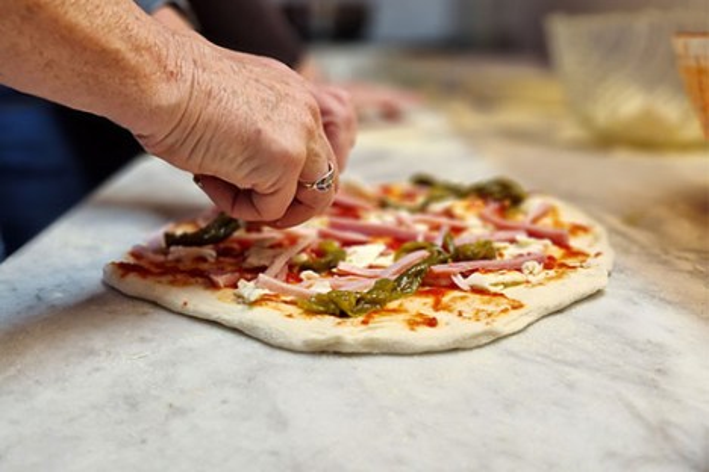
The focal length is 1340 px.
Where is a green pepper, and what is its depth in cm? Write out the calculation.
Pixel: (367, 297)
Edges: (303, 309), (424, 276)
Span in pixels = √((424 - 303)² + (309 - 276)²) = 125 px
Real span ≈ 7.0 cm
Distance = focal length × real span / span in pixels = 1340 × 7.0 / 125 = 75.0 cm
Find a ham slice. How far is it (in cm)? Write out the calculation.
Pixel: (485, 265)
Edges: (429, 271), (546, 257)
Span in pixels = √((546 - 429)² + (271 - 257)²) = 118 px
Real span ≈ 7.0 cm
Distance = focal length × real span / span in pixels = 1340 × 7.0 / 118 = 79.5 cm
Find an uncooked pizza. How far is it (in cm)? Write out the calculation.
Pixel: (377, 267)
Edges: (105, 280), (609, 253)
Span in pixels = √((609 - 105)² + (280 - 253)²) = 505 px
Real span ≈ 30.1 cm
Distance = focal length × real span / span in pixels = 1340 × 30.1 / 505 = 79.9 cm
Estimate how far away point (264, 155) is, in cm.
72.7
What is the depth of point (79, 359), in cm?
70.9
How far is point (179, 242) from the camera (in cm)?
84.7
